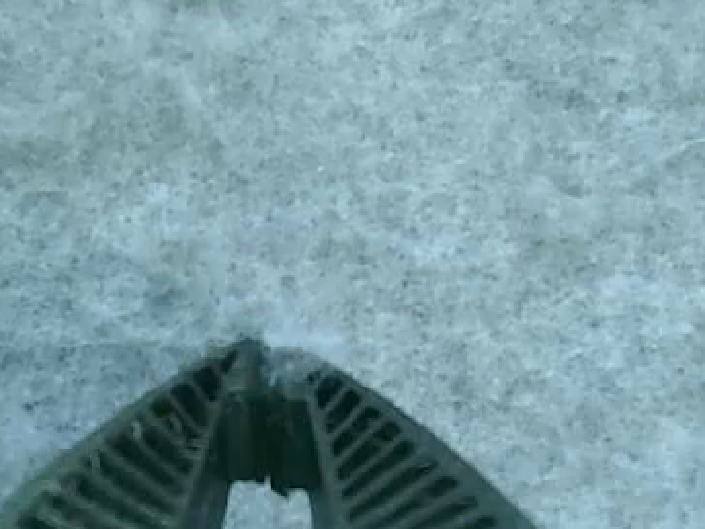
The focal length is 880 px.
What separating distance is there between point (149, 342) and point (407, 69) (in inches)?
2.62

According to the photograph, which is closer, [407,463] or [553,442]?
[407,463]

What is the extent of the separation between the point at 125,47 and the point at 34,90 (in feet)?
0.06

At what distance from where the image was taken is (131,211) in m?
0.15

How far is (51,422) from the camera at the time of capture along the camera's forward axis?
0.476ft

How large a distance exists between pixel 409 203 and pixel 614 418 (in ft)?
0.16

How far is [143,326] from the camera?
0.487 ft

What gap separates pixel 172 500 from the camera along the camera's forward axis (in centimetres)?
9.8

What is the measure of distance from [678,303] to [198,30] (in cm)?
9.7

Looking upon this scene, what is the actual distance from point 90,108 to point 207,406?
0.07 meters

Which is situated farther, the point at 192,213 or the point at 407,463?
the point at 192,213

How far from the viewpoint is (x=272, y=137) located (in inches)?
6.13

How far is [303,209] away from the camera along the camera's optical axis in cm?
15.3

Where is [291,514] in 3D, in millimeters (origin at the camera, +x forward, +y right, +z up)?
(143, -10, -39)

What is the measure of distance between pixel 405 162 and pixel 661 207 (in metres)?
0.04

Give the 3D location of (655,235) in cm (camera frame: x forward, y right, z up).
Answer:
(15.3, 5.2, 0.5)

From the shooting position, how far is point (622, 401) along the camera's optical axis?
5.83 inches

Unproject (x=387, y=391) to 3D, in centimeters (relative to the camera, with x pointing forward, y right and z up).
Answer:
(14.8, 0.6, -2.1)

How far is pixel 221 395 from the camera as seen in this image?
0.383 feet

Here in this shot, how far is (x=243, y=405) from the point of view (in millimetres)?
116
